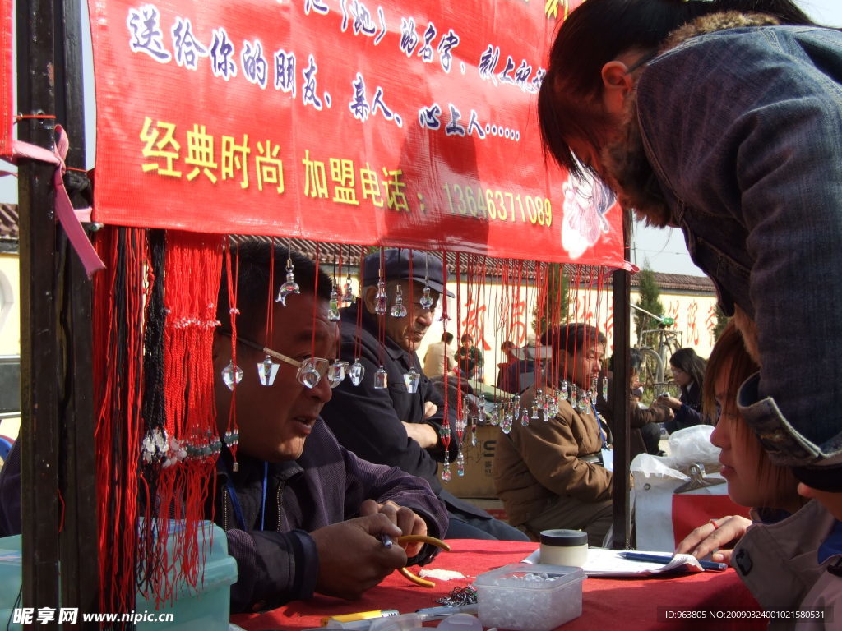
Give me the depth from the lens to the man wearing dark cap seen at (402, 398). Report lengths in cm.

297 centimetres

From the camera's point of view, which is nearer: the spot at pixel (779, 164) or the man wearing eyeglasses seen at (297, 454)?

the spot at pixel (779, 164)

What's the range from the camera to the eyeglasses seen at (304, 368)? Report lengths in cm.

174 centimetres

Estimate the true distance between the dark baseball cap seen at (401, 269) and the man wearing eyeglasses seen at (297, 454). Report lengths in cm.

76 centimetres

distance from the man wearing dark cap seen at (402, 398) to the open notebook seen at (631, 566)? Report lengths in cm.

103 centimetres

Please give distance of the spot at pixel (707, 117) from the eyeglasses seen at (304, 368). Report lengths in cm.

68 centimetres

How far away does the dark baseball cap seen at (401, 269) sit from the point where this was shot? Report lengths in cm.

265 centimetres

